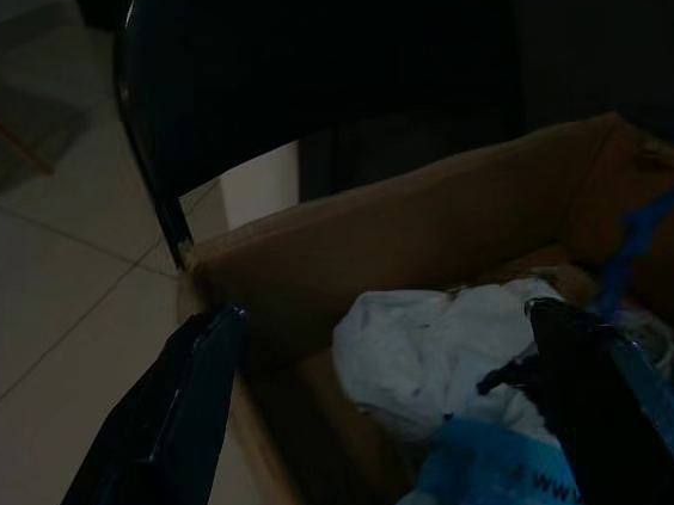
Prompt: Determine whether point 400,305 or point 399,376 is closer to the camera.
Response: point 399,376

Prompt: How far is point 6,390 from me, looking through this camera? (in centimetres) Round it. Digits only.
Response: 87

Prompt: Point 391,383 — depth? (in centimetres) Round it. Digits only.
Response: 35

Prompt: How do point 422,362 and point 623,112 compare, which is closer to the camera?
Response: point 422,362

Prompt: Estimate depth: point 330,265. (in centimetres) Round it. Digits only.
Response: 40

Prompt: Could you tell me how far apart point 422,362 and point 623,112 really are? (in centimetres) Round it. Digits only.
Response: 44

